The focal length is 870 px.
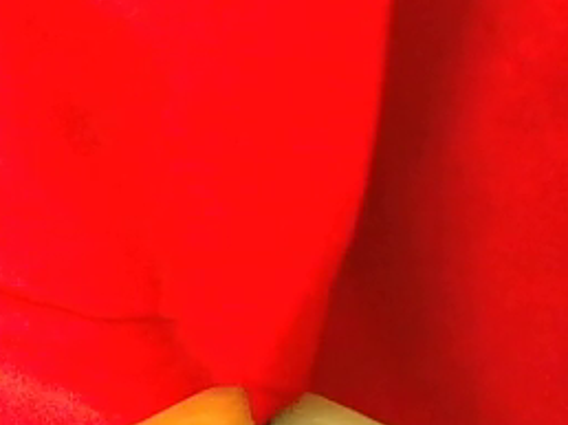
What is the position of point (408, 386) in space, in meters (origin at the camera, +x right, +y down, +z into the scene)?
(0.015, 0.021, 0.111)

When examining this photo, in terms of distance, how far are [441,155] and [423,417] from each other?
0.034 m

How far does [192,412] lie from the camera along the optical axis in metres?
0.086

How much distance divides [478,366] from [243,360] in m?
0.029

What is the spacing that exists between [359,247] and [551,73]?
3.0cm

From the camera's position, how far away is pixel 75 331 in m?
0.110

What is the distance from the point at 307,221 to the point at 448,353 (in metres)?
0.026

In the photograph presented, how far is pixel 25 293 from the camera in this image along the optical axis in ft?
0.355

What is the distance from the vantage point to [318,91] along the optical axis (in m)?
0.095

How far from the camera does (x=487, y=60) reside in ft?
0.310

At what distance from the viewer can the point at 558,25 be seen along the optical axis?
91 mm

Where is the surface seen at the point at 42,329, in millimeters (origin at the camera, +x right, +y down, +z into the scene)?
(-31, 15, 111)

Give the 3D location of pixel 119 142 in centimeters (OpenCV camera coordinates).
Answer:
(-2.0, -0.9, 10.4)

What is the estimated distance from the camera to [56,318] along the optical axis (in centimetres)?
11.1

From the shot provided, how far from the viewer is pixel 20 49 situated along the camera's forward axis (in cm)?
10.0

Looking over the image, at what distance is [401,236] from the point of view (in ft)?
0.343

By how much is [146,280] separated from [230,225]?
0.049 ft
